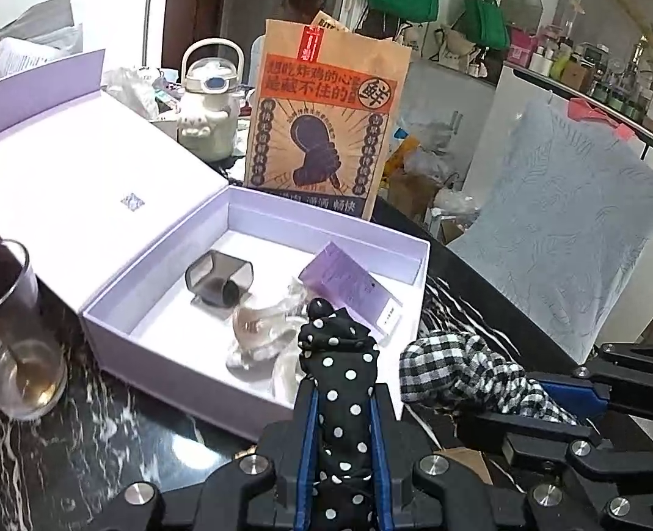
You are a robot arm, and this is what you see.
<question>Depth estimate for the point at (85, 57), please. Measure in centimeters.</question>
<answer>31.0 cm</answer>
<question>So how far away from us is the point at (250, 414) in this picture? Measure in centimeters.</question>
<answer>21.0 cm</answer>
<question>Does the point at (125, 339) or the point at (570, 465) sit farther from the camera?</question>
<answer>the point at (125, 339)</answer>
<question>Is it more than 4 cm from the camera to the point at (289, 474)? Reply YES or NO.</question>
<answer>YES</answer>
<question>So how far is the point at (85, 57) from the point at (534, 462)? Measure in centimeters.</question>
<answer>50.4 cm</answer>
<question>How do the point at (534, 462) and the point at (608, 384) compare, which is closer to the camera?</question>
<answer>the point at (534, 462)</answer>
